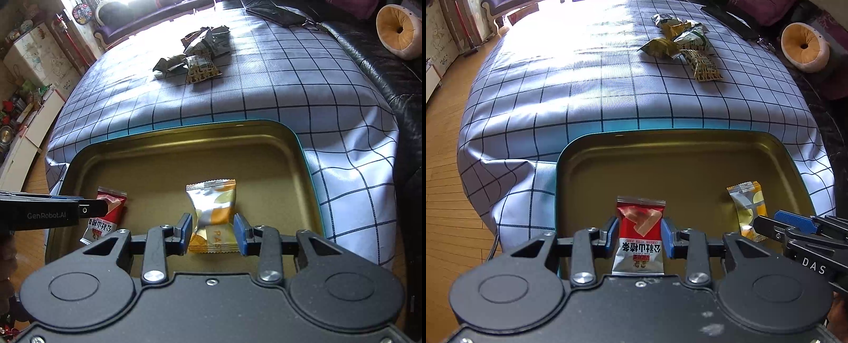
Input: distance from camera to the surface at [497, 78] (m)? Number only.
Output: 0.23
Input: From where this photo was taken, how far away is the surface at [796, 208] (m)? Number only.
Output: 0.21
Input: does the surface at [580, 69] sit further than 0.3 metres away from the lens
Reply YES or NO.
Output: NO
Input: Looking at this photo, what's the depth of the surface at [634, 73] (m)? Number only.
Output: 0.24
